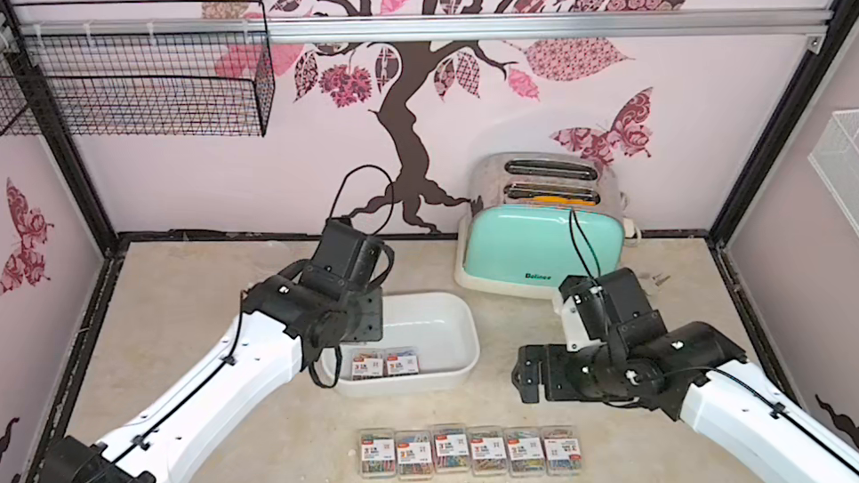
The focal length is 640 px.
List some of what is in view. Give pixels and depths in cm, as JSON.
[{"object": "paper clip box", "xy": [450, 444], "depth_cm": 93.3}, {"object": "paper clip box", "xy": [526, 445], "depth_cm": 93.0}, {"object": "paper clip box", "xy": [563, 456], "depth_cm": 92.8}, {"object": "paper clip box", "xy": [489, 446], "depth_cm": 93.3}, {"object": "paper clip box side-left", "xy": [415, 448], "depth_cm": 93.0}, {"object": "paper clip box", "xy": [377, 447], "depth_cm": 93.1}]
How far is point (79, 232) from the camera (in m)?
1.190
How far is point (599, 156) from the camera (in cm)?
115.7
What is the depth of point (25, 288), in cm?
100.9
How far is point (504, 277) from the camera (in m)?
1.124
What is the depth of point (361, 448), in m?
0.935
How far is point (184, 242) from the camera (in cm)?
124.3
